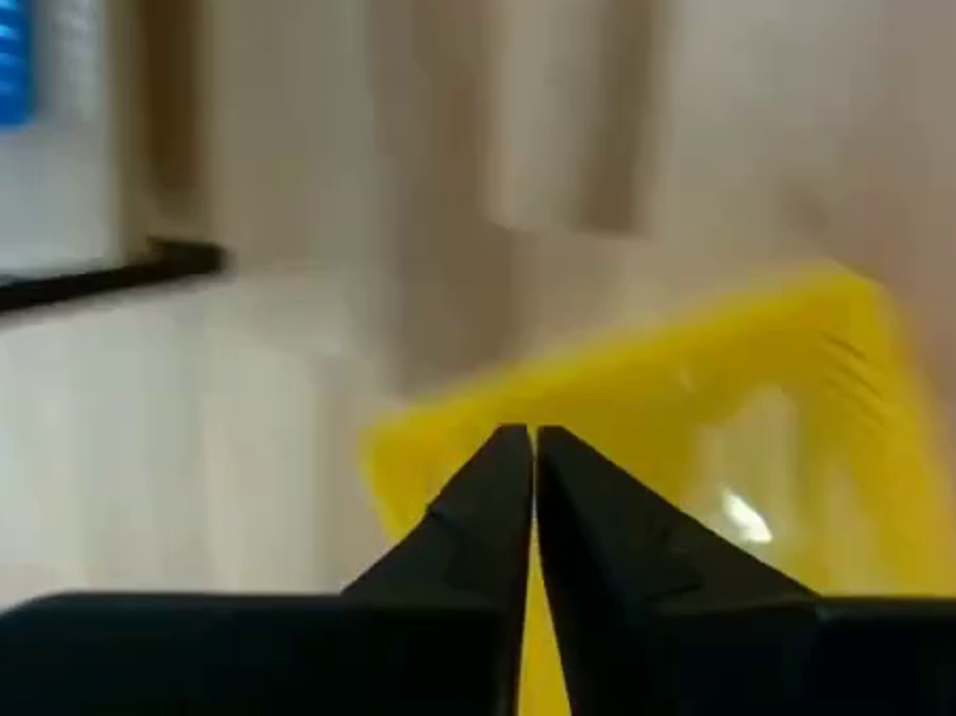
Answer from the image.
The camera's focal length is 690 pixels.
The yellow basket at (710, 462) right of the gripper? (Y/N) Y
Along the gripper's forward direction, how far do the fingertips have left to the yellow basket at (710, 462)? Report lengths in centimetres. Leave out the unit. 7.3
